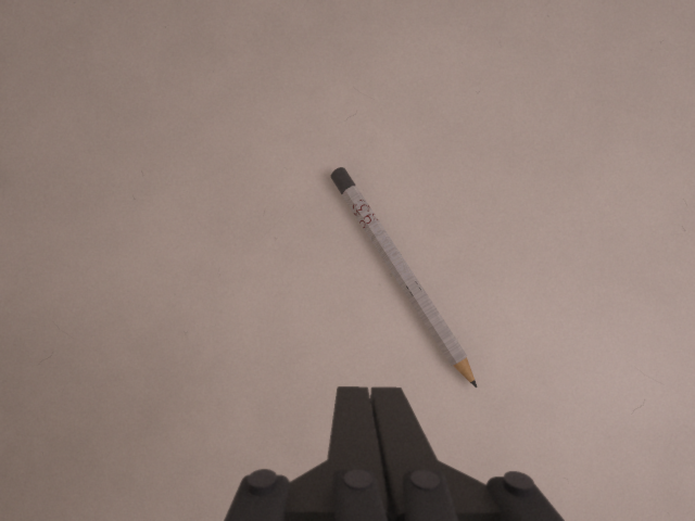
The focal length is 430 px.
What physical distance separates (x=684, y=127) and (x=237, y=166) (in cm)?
25.6

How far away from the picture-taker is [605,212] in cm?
23.4

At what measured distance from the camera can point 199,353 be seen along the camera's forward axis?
0.227 m

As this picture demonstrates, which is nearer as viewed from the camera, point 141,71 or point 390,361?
point 390,361

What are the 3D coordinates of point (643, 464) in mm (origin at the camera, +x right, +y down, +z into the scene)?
(141, 97, 205)

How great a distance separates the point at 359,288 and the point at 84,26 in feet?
0.812

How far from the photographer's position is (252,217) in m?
0.243

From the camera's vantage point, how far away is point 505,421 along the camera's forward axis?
0.696 ft

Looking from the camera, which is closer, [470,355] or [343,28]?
[470,355]

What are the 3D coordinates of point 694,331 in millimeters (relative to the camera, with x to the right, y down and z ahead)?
(175, 36, 218)

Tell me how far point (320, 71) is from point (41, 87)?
17.5 cm

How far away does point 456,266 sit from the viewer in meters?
0.231

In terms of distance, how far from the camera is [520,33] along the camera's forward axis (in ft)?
0.863

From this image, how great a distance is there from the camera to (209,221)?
24.4 cm

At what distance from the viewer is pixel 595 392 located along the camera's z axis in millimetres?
213

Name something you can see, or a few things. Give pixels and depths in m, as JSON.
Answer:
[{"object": "pencil", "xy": [403, 274], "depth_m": 0.223}]

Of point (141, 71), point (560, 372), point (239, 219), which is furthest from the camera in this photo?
point (141, 71)

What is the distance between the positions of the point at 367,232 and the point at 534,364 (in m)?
0.108
